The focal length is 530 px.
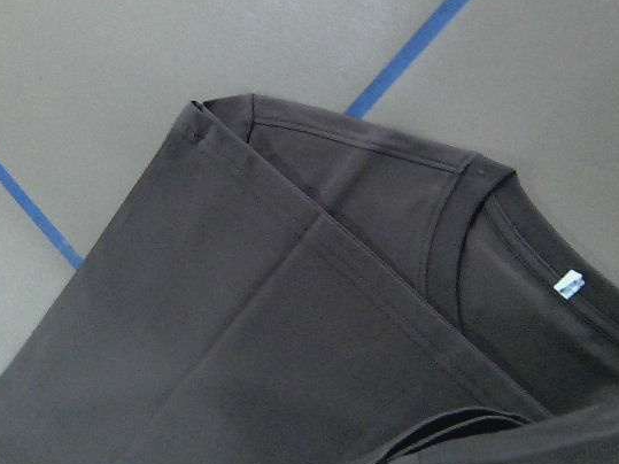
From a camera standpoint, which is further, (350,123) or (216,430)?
(216,430)

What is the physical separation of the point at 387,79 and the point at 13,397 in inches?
13.44

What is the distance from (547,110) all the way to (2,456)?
0.431m

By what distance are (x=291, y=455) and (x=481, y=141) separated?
0.215 meters

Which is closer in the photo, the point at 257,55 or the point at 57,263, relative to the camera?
the point at 257,55

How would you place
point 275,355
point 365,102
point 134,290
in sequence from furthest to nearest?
point 134,290 > point 275,355 > point 365,102

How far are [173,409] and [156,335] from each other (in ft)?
0.160

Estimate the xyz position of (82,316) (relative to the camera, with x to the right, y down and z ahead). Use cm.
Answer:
(-15.6, 5.8, 36.2)

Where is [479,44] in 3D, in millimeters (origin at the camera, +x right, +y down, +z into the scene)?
(91, -100, 284)

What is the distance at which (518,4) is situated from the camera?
27.9 centimetres

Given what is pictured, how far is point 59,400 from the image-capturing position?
1.216 ft

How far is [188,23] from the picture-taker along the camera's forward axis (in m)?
0.332

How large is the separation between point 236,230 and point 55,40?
0.187 m

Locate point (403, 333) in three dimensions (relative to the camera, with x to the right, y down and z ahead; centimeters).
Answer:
(5.3, 5.8, 30.1)

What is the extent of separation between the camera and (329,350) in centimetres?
31.4

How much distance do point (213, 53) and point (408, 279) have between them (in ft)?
0.596

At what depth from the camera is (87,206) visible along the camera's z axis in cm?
35.9

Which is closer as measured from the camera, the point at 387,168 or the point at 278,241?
the point at 387,168

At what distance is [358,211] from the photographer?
0.305m

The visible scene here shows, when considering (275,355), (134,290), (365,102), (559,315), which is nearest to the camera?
(559,315)

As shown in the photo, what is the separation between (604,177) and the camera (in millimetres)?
272

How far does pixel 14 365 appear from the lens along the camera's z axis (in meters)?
0.380

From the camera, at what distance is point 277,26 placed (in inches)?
12.40
